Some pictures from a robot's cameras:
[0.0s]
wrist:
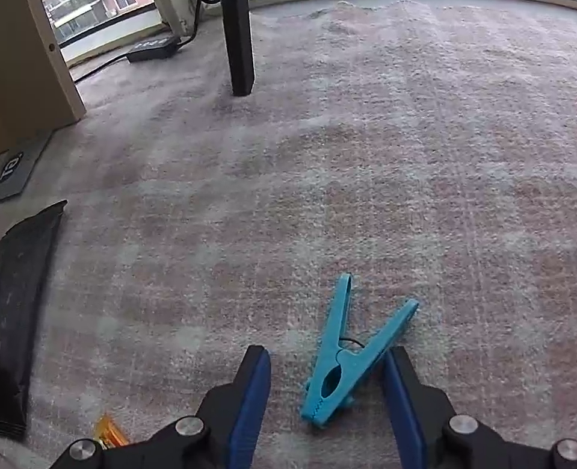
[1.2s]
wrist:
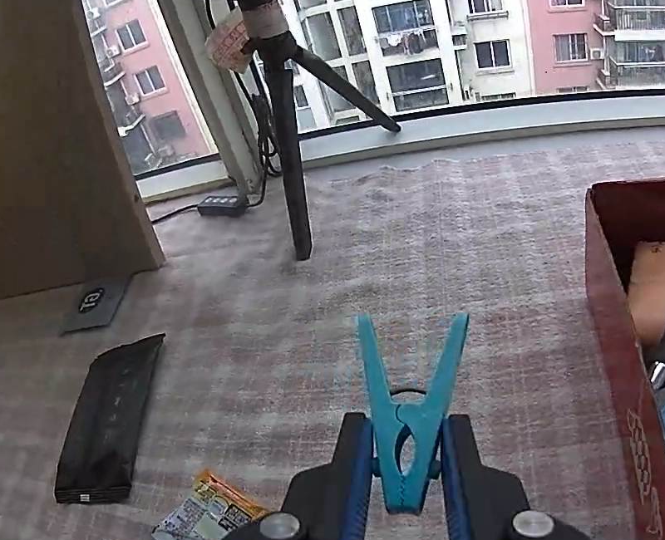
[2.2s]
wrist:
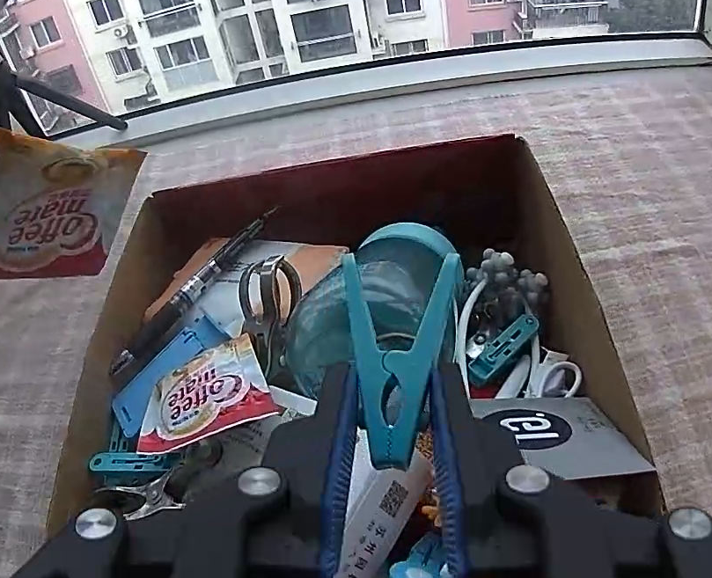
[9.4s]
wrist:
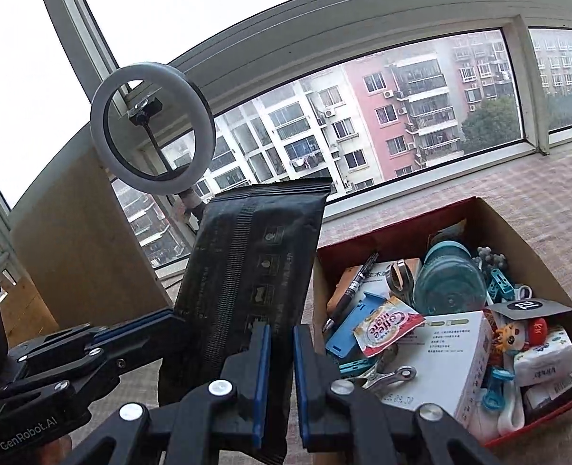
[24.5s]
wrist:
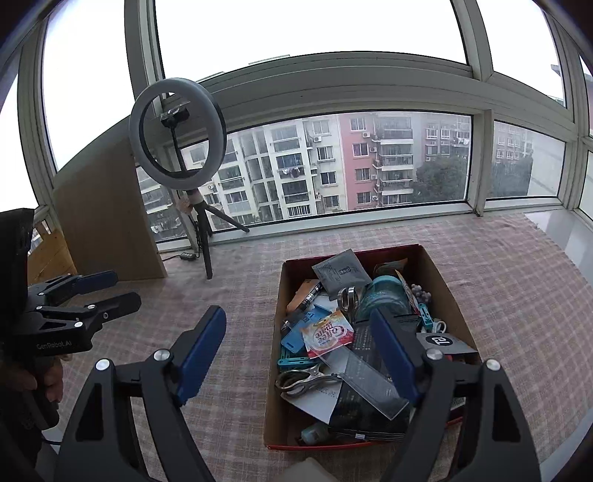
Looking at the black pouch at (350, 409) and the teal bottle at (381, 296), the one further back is the teal bottle.
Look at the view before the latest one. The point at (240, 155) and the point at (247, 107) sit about 4.3 inches from each other.
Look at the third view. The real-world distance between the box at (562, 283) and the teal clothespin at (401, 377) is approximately 7.1 inches.
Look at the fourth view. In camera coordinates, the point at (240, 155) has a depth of 24.7 inches.
